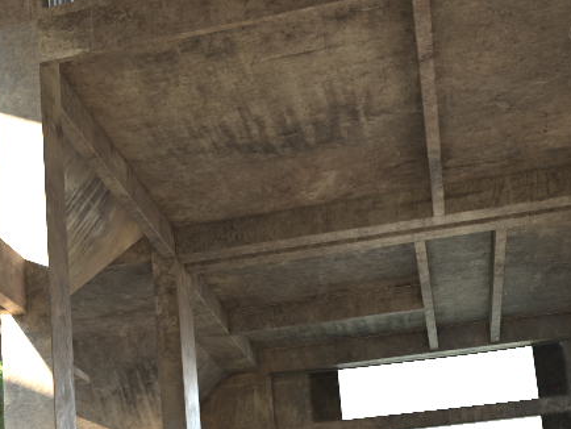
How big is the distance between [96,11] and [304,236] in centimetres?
746

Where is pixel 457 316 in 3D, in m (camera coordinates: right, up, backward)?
(4.07, -2.45, -28.31)

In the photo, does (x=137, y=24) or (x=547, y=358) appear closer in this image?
(x=137, y=24)

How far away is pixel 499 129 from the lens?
1880cm

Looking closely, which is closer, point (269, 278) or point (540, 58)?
point (540, 58)

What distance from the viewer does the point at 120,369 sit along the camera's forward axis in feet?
84.0

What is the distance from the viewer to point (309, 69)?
1632 centimetres

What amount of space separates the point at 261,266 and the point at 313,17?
912cm

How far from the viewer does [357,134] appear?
724 inches

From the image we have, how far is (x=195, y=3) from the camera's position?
14.1 m

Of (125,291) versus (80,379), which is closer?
(80,379)

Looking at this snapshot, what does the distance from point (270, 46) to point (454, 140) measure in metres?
4.46

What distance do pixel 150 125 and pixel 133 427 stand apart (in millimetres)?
11020

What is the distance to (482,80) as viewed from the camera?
17.2 m

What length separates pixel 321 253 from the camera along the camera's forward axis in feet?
70.8

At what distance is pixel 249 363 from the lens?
28584mm

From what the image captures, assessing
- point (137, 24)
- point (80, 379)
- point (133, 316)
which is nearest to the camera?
point (137, 24)

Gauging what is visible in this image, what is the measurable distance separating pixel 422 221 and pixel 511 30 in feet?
17.0

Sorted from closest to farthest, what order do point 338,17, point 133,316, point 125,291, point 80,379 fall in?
point 338,17 < point 80,379 < point 125,291 < point 133,316

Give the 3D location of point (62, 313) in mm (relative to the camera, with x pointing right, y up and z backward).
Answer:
(-2601, -1131, -13438)

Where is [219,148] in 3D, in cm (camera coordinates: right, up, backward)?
(-103, 100, -1827)

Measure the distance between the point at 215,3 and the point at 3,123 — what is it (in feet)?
9.33

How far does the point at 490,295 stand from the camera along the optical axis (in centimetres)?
2646
